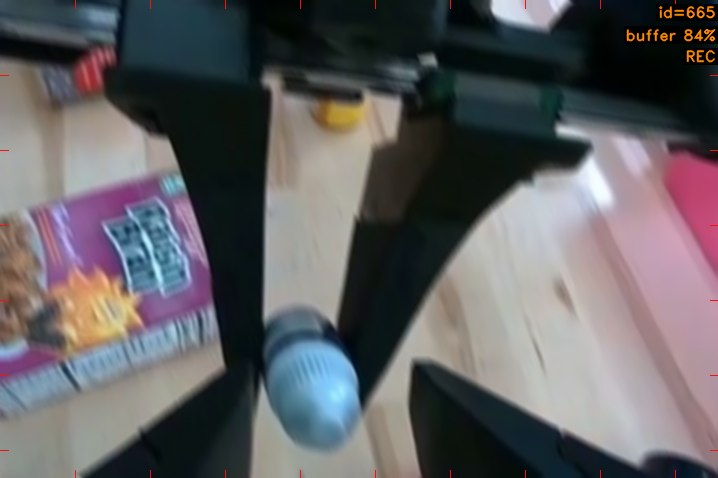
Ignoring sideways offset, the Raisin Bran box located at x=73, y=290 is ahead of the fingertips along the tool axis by 12.6 cm.
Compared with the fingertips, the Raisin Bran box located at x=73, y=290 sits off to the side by 10.0 cm left.
